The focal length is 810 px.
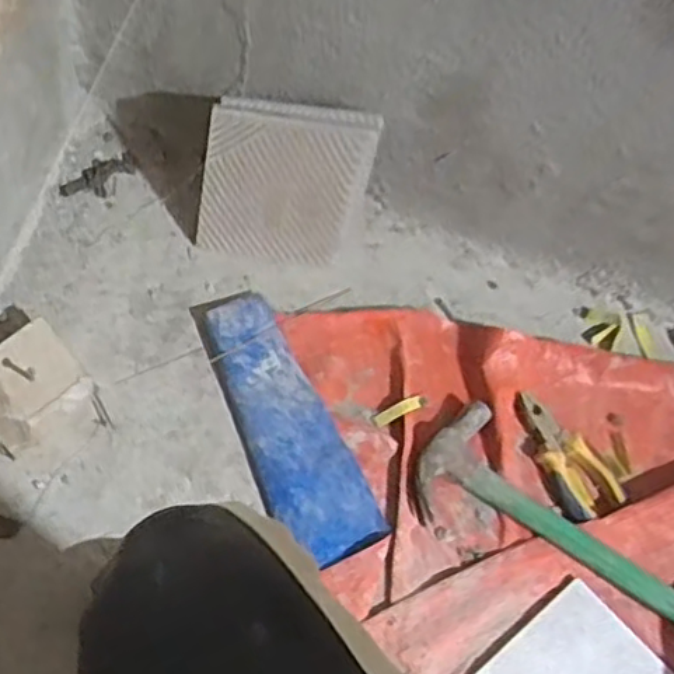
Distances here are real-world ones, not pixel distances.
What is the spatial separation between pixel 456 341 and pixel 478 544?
0.209 m

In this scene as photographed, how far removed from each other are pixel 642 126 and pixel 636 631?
0.449 m

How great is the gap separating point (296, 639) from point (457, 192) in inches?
25.86

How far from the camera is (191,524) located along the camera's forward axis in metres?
0.310

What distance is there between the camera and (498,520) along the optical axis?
829mm

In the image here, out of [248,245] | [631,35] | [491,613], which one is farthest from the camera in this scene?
[248,245]

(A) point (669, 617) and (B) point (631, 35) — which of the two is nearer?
(B) point (631, 35)

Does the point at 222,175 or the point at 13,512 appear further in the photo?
the point at 222,175

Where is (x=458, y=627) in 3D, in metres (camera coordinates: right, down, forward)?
(0.116, 0.276, 0.773)

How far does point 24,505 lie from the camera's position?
746 millimetres

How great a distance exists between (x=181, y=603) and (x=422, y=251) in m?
0.684

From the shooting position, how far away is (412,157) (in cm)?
86.5

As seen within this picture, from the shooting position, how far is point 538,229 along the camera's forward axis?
913 mm

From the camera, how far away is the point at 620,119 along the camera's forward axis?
78.7cm

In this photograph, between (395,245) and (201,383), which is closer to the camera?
(201,383)

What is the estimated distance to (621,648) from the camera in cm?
80.6

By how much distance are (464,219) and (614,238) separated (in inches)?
5.51

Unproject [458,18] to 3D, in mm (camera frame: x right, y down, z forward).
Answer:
(84, -235, 732)

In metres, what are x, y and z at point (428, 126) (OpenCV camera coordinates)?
(0.073, -0.181, 0.831)

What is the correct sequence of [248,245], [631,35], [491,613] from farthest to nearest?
[248,245] > [491,613] > [631,35]

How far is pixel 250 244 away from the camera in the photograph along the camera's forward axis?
2.874 ft

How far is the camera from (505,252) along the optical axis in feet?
3.082

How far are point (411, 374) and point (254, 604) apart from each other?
1.945ft
